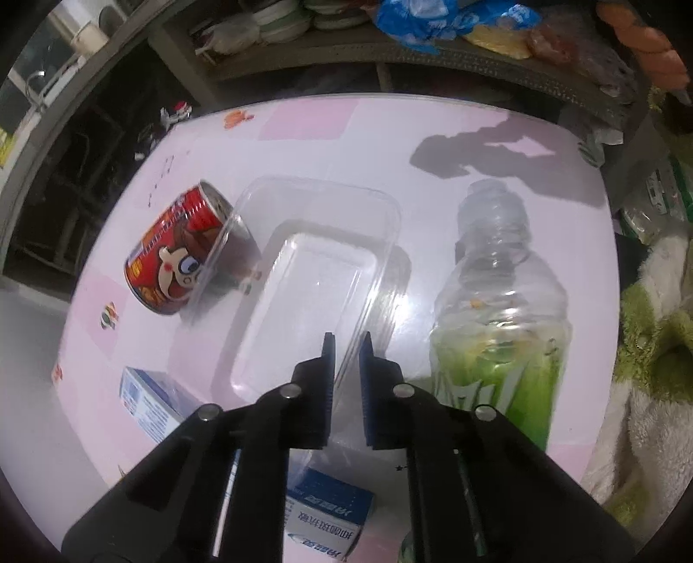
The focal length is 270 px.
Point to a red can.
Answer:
(182,256)

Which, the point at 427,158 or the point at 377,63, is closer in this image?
the point at 427,158

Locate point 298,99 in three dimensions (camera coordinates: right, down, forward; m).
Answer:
(-0.056, -0.198, 0.250)

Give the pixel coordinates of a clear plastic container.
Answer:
(320, 269)

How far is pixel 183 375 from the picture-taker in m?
0.18

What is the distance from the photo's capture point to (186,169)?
0.857 ft

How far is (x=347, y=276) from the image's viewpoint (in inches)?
6.73

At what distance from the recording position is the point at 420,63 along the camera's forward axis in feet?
1.54

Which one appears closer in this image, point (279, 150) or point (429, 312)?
point (429, 312)

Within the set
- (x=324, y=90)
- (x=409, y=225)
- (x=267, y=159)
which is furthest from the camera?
(x=324, y=90)

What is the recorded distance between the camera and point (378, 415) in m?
0.07

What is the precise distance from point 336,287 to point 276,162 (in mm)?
135

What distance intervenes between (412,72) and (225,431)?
2.819ft

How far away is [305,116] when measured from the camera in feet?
0.77

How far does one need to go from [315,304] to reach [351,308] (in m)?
0.02

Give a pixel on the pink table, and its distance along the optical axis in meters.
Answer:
[390,134], 0.201 meters

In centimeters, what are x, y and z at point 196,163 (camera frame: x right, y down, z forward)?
(-18.0, -13.3, 25.8)

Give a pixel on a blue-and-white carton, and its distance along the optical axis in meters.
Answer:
(151,400), 0.127 meters

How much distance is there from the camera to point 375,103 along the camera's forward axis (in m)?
0.22

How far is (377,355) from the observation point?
15.1 centimetres

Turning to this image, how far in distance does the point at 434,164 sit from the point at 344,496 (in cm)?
23.0

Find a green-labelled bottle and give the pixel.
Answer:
[497,303]
